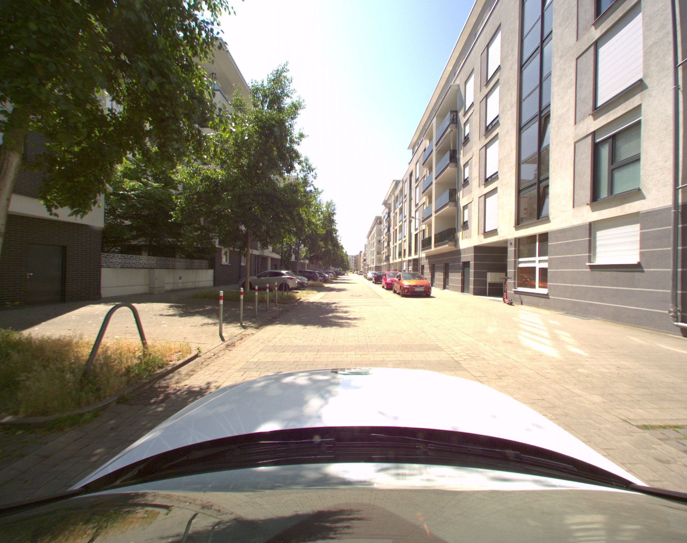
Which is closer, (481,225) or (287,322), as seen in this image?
(287,322)

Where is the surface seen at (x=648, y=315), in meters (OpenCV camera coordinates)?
(7.63, 1.15, 6.54)

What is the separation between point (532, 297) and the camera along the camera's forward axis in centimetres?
1072

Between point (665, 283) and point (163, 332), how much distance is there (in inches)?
478

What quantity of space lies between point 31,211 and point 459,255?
2051 centimetres

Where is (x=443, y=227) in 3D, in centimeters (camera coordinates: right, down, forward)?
(807, -356, 2182)

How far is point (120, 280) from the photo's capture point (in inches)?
467

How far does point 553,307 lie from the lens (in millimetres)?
9611

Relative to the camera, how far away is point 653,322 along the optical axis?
6.42 meters

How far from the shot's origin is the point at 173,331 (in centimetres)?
621

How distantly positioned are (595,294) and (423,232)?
20.0 metres

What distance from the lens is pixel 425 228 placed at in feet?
86.7

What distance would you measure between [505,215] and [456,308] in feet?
19.6

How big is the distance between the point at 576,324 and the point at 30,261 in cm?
1744

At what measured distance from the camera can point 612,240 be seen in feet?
24.8

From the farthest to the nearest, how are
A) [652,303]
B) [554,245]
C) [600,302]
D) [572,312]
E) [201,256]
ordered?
[201,256], [554,245], [572,312], [600,302], [652,303]

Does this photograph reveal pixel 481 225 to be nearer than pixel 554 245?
No

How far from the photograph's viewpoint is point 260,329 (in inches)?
278

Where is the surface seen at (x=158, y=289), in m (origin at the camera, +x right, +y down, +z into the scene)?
(-10.17, 1.03, 13.80)

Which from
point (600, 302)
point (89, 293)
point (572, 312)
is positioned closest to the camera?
point (600, 302)

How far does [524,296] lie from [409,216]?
80.8ft

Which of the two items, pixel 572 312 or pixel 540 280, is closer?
pixel 572 312

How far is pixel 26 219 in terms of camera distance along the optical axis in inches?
344
